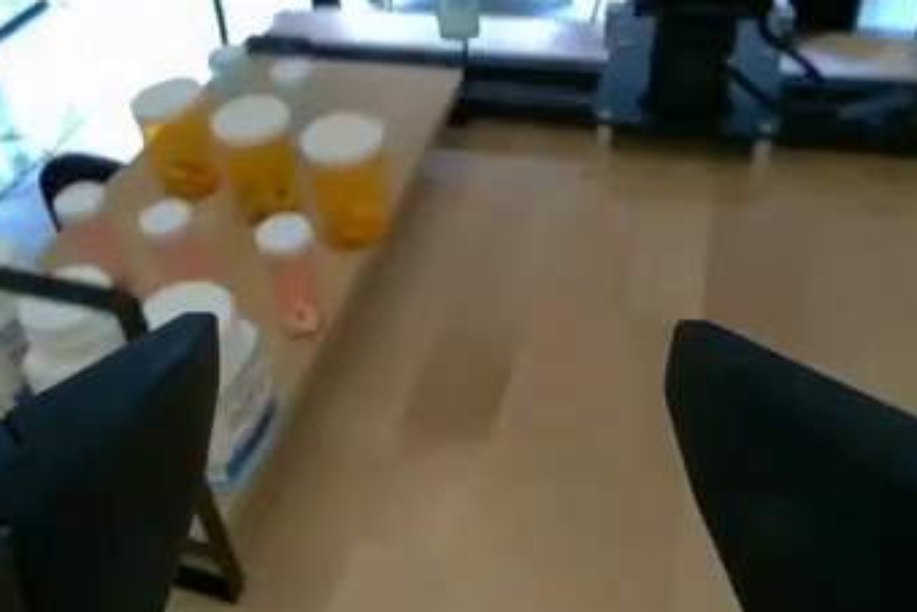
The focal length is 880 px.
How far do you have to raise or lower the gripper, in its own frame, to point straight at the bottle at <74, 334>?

Down: 11.3 cm.

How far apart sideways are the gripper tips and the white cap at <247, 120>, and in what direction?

Left: 8.0 cm.

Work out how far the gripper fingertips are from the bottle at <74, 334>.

Roughly 27.9 cm.

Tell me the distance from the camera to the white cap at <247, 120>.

Roughly 49.9 cm.

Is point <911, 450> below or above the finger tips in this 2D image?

Below.

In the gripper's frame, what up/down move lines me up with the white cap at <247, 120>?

Down: 6.7 cm.

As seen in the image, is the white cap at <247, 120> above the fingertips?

Yes.

